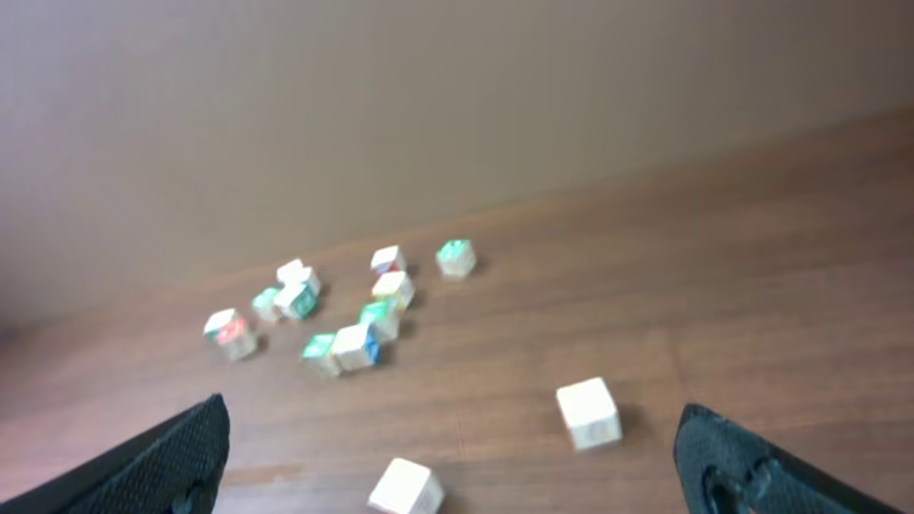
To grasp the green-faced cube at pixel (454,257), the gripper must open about 0.04 m.
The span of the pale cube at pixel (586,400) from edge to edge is 0.03 m.
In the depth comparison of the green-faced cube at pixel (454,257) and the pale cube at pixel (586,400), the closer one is the pale cube.
